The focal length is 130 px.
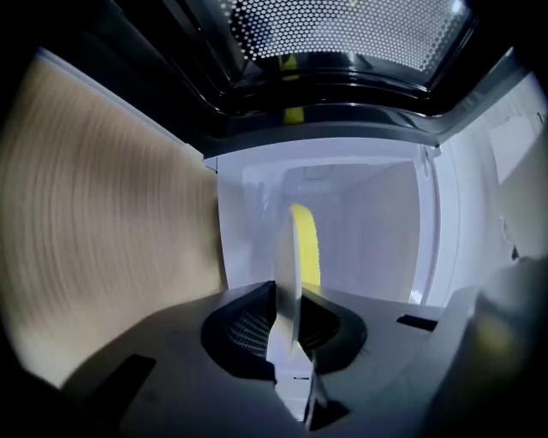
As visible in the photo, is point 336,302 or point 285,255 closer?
point 336,302

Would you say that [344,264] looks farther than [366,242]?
Yes

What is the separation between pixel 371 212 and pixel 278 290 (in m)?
0.230

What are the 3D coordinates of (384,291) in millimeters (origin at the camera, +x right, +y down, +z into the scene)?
(198, 134, 174)

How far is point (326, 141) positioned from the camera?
0.295 feet

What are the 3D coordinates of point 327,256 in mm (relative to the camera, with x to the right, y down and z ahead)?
(143, 106, 335)

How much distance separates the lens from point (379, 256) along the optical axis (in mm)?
198

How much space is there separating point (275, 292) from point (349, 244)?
0.275 m

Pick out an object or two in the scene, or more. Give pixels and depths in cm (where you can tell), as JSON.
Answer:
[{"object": "white plate", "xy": [285, 249], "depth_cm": 9.8}, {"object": "corn", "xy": [306, 241]}]

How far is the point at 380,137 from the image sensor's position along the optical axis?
0.253 ft

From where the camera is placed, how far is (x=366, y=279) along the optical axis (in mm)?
232

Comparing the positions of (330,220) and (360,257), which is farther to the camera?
(330,220)

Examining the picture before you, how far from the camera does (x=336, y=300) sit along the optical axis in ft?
0.217

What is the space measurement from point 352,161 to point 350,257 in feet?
0.896

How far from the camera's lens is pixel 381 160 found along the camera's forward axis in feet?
0.322

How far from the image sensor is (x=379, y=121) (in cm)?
6.5

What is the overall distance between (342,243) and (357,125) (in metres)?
0.313

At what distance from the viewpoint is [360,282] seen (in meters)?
0.253
